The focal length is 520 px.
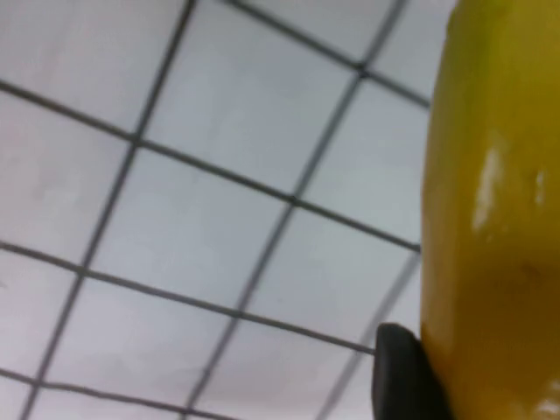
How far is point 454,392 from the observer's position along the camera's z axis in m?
0.086

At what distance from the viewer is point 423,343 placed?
0.316ft

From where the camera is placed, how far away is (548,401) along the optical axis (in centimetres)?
8.2
